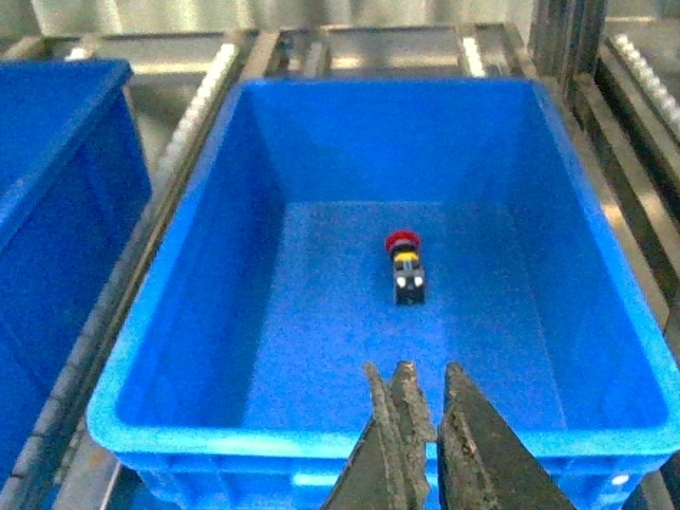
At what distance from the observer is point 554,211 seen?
0.522 m

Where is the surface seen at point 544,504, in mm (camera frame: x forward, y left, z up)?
(65, -24, -29)

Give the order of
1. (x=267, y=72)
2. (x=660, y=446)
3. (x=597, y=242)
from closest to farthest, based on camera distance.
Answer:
(x=660, y=446) → (x=597, y=242) → (x=267, y=72)

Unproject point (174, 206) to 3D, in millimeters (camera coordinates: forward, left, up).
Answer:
(741, 209, 62)

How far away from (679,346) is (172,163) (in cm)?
64.7

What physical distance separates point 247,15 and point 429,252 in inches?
27.87

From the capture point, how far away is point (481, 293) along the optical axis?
1.976 feet

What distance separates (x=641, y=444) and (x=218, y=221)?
0.391m

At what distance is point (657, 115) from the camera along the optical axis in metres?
0.866

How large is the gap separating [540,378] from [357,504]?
482 millimetres

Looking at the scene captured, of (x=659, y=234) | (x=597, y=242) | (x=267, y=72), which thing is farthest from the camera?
(x=267, y=72)

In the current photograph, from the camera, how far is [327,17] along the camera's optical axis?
1.117 meters

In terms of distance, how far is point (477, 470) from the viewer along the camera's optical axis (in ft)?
0.238

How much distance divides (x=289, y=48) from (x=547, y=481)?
1154mm

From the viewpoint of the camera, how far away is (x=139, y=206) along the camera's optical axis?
72.9 centimetres

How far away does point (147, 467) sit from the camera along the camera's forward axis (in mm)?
324

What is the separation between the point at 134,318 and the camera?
0.379 meters

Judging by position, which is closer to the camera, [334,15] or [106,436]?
[106,436]

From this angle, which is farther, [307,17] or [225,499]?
[307,17]

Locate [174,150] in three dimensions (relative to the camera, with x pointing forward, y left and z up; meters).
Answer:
(0.829, 0.233, 0.149)

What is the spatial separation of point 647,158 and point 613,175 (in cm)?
5.9

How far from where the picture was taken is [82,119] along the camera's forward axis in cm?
56.8

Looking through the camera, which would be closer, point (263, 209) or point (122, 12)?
point (263, 209)
